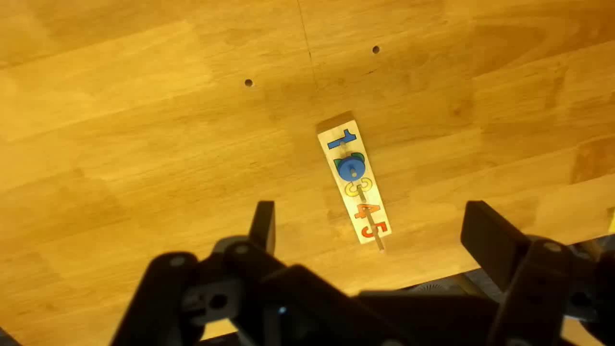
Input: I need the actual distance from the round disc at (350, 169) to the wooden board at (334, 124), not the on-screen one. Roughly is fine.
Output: Around 7 centimeters, point to point.
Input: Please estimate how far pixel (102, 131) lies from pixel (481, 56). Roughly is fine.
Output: Somewhere around 49 centimeters.
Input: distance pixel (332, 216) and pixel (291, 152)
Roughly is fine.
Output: It comes to 13 centimeters.
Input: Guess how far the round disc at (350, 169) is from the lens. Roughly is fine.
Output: Estimated at 49 centimeters.
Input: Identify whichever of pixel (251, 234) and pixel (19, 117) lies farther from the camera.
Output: Probably pixel (19, 117).
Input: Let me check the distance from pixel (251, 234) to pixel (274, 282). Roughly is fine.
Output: I'd say 4 centimeters.
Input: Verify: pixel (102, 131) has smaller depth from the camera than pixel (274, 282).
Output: no
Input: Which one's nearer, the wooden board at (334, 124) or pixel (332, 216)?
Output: Looks like the wooden board at (334, 124).
